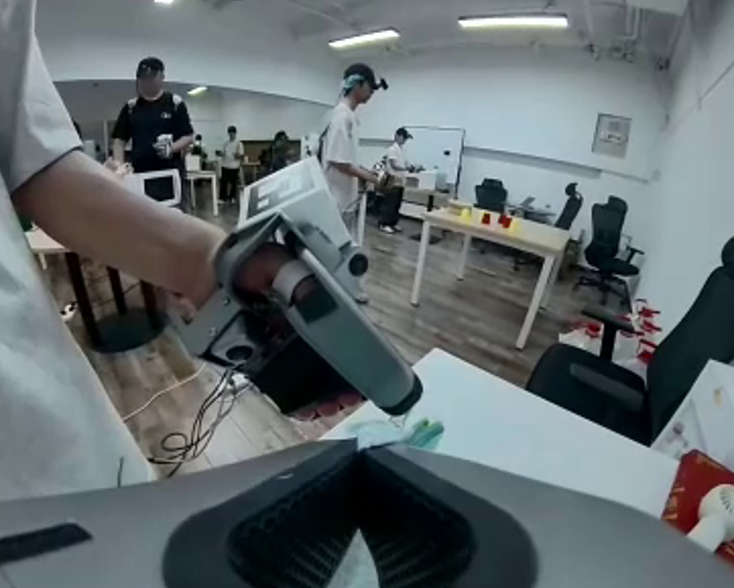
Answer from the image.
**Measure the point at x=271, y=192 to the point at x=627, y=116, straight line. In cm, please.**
536.9 centimeters

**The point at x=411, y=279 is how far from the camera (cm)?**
319.5 centimeters

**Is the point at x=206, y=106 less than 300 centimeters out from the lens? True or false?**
false

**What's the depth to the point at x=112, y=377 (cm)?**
145.7 centimeters

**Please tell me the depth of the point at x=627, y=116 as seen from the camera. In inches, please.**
126.5 inches

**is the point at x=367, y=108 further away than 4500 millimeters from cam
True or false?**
true

